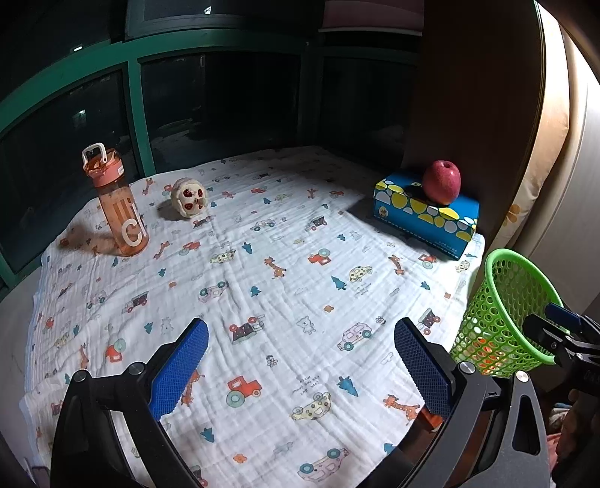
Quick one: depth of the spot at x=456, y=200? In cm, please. 40.1
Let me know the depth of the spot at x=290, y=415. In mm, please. 209
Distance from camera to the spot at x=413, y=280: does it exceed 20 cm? yes
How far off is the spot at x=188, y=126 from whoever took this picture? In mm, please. 540
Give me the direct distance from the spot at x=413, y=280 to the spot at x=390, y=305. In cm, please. 7.1
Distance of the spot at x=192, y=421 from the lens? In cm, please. 19.1
